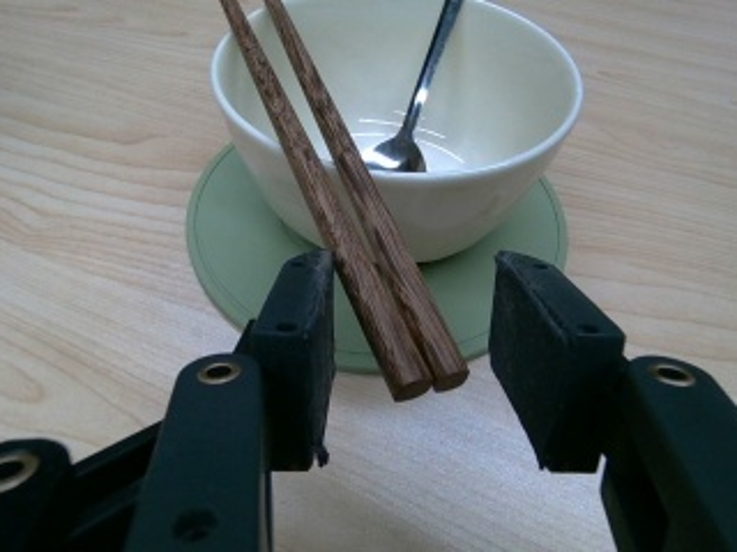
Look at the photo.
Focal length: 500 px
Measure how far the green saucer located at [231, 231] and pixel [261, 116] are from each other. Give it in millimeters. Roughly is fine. Approximately 48 mm.
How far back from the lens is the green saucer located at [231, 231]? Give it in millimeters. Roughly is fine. Approximately 204 mm.
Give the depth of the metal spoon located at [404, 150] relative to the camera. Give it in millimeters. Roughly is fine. Approximately 193 mm.
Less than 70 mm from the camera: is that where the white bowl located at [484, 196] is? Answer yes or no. No.
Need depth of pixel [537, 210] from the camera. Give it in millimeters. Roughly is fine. Approximately 218 mm.
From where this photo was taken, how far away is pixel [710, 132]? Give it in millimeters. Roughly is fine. Approximately 268 mm.
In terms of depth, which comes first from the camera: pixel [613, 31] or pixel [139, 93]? Pixel [139, 93].
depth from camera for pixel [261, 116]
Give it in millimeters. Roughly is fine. Approximately 186 mm.
